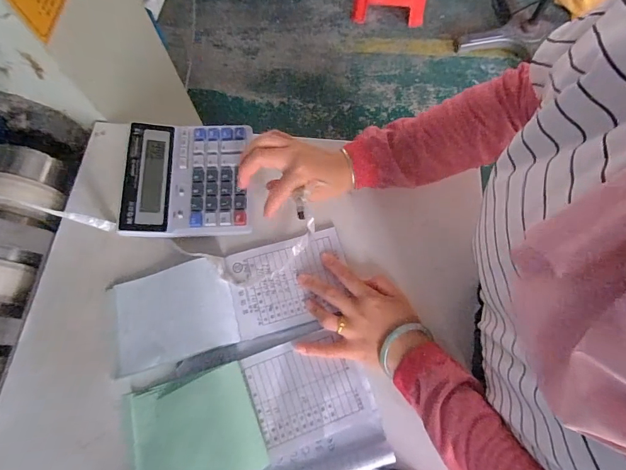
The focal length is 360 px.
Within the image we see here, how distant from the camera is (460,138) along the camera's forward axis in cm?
40.1

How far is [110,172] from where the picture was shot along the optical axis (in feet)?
1.56

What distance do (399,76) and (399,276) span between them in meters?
1.42

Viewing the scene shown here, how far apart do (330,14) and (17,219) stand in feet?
5.79

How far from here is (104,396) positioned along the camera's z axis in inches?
15.73

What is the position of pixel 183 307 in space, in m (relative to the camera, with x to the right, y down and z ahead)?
(-0.151, 0.085, 0.415)

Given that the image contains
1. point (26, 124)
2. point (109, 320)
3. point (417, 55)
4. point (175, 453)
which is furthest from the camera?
point (417, 55)

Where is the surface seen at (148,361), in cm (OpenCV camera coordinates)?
(-18.4, 14.2, 40.0)

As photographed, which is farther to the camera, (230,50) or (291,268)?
(230,50)

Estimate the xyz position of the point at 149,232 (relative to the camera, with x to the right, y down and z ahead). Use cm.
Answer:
(-20.1, -0.3, 43.7)

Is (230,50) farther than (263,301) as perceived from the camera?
Yes

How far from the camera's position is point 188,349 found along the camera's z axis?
0.40 m

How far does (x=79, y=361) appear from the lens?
411 mm

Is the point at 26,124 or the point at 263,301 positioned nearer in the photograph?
the point at 263,301

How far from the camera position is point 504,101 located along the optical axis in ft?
1.25

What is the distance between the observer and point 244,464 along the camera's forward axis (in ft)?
1.16

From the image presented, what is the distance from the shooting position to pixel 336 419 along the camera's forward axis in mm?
382

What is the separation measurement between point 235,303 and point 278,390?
0.358 ft

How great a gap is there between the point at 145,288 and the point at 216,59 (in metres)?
1.53

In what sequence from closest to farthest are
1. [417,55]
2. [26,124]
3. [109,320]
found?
[109,320], [26,124], [417,55]

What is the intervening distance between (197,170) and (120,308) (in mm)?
194

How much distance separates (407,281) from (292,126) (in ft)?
4.10

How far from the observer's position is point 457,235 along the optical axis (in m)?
0.48
